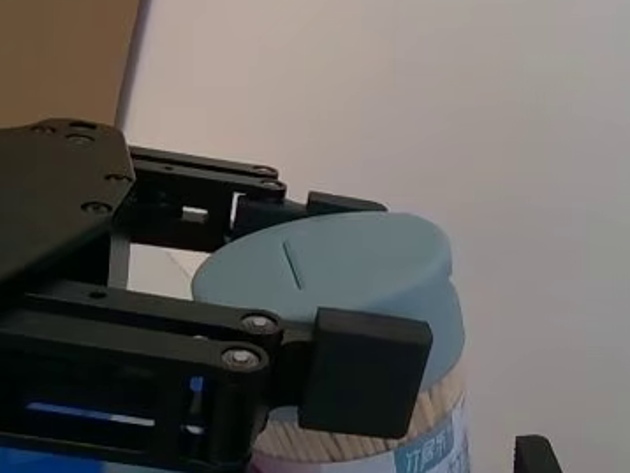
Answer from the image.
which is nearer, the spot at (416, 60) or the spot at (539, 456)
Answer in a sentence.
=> The nearer one is the spot at (539, 456).
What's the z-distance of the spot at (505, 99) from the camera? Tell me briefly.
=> Roughly 42.9 cm from the viewpoint.
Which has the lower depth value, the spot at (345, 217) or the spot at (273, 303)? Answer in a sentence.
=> The spot at (273, 303) sits closer.
